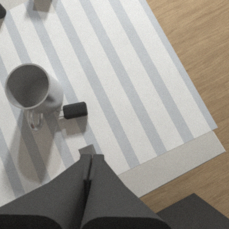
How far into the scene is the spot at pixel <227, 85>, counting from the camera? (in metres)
About 1.016 meters from the camera.
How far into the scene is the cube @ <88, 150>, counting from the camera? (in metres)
About 0.374 meters from the camera.
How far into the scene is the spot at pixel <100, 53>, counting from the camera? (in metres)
About 0.426 meters from the camera.
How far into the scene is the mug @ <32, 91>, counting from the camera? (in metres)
About 0.419 meters from the camera.
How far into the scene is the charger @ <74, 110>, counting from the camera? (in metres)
About 0.390 meters from the camera.
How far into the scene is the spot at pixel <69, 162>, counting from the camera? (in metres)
About 0.399 meters from the camera.
